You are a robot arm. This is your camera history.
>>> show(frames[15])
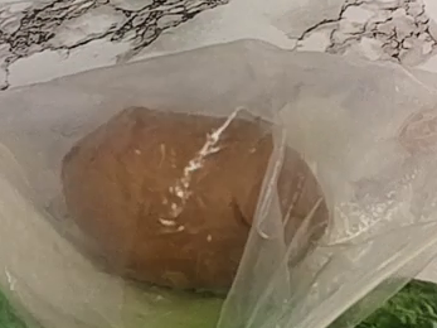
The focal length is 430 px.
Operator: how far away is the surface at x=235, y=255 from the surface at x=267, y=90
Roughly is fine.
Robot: 4 inches
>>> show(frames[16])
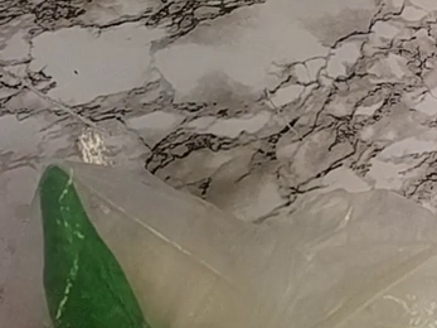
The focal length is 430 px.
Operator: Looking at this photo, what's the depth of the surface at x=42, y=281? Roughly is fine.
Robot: 6 inches
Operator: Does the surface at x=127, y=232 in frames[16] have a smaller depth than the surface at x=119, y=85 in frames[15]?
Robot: yep
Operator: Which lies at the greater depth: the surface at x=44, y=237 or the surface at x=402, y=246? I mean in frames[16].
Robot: the surface at x=402, y=246
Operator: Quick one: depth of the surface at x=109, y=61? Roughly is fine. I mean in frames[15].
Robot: 8 inches
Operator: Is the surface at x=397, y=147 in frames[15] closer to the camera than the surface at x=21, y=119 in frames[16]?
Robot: nope
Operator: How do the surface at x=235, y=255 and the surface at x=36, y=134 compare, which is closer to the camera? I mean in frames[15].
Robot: the surface at x=235, y=255
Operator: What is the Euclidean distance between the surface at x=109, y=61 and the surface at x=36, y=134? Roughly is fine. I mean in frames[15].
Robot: 2 inches
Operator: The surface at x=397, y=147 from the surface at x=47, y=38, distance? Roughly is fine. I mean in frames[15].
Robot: 8 inches
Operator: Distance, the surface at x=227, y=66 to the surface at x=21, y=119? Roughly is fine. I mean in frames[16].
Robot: 4 inches
